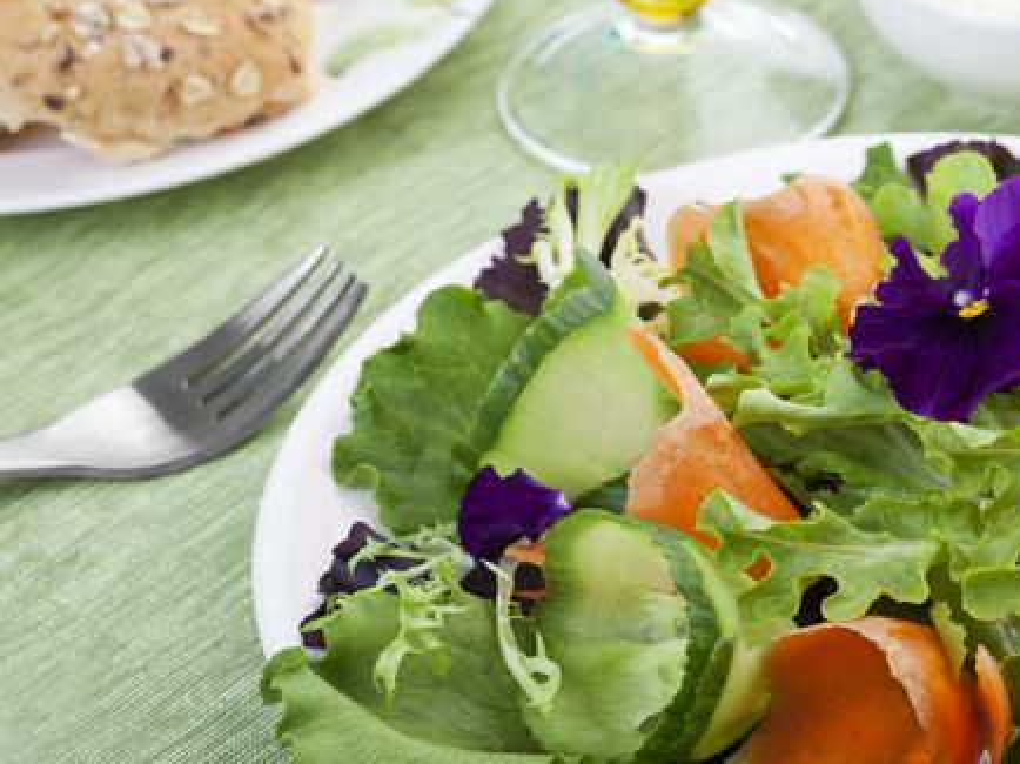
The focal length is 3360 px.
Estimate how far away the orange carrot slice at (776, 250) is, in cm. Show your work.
Opposite edges: (676, 211), (881, 279)
Actual size ≈ 3.9 cm
Apparent size = √((881 - 676)² + (279 - 211)²) = 216 px
Depth = focal length × actual size / apparent size = 3360 × 3.9 / 216 = 60.7 cm
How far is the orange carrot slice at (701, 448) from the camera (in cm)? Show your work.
Opposite edges: (635, 326), (782, 520)
Actual size ≈ 4.0 cm
Apparent size = √((782 - 635)² + (520 - 326)²) = 243 px
Depth = focal length × actual size / apparent size = 3360 × 4.0 / 243 = 55.3 cm
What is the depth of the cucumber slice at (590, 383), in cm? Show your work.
Opposite edges: (619, 292), (491, 467)
Actual size ≈ 3.7 cm
Apparent size = √((619 - 491)² + (467 - 292)²) = 217 px
Depth = focal length × actual size / apparent size = 3360 × 3.7 / 217 = 57.3 cm
